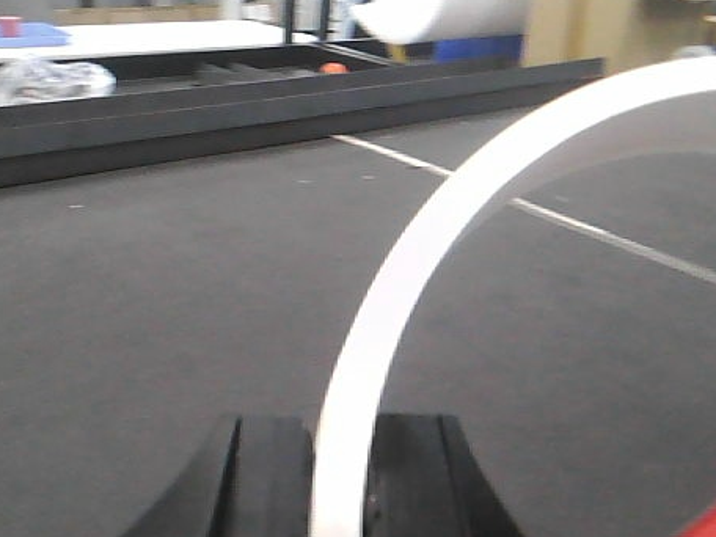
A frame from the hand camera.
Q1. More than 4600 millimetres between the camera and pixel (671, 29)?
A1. no

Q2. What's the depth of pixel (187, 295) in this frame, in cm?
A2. approx. 76.3 centimetres

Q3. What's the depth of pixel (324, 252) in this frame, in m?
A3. approx. 0.876 metres

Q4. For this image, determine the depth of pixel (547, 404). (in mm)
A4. approx. 628 millimetres

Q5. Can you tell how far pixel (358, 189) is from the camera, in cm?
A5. approx. 107.0 centimetres

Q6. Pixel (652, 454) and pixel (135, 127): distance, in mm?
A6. approx. 780 millimetres

